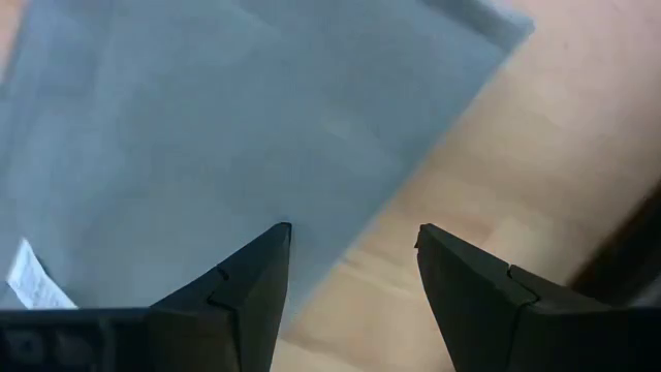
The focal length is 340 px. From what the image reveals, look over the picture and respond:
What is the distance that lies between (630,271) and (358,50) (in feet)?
0.397

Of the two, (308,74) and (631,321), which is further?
(308,74)

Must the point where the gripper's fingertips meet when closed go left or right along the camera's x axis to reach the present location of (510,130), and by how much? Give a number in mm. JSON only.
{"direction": "right", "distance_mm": 45}

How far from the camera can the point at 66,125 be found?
0.107 m

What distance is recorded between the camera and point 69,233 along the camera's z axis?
0.122m

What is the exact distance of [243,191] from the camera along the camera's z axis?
0.113m

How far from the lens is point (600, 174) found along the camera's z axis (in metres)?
0.107

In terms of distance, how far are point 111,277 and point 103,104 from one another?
0.067 meters

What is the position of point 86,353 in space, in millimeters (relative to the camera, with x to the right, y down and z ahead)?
(-26, 18, 35)

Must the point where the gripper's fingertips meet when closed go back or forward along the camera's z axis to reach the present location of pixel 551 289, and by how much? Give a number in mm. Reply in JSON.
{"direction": "back", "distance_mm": 47}

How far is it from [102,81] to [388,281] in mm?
116

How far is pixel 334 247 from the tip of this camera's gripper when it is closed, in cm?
1.4

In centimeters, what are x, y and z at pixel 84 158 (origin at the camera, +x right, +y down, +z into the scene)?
(-8.2, -0.9, 11.1)

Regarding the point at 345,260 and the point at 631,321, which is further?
the point at 345,260

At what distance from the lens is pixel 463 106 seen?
100 mm

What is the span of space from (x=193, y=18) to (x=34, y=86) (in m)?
0.056

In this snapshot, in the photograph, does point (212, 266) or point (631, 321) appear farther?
point (212, 266)

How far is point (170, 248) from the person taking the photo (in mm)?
123

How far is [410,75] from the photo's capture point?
3.81 inches

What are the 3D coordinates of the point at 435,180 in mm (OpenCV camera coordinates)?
(34, -2, 109)

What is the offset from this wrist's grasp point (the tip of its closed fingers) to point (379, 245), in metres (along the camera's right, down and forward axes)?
(0.007, 0.003, 0.010)

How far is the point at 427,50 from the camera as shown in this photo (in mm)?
94

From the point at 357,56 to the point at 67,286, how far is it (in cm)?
14.0

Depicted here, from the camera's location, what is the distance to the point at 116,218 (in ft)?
0.390

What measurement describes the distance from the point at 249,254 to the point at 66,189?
0.081 m
